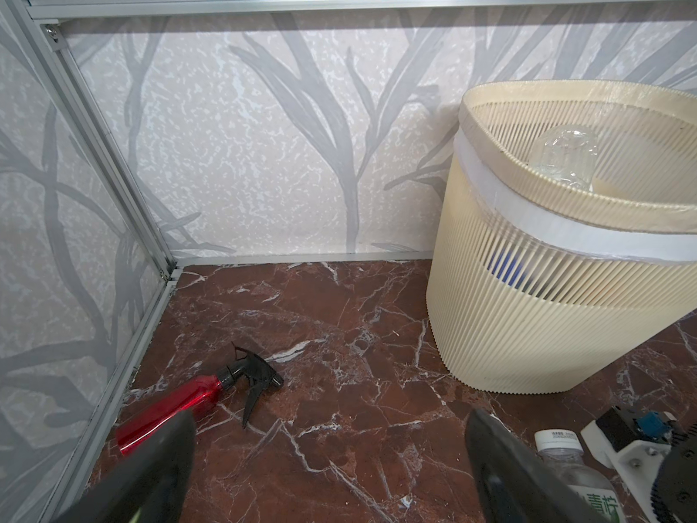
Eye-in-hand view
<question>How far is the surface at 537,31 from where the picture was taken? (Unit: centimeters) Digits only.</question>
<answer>40.2</answer>
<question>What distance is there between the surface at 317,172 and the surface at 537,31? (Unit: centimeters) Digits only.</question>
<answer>34.9</answer>
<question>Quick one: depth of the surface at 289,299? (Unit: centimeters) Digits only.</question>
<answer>51.5</answer>
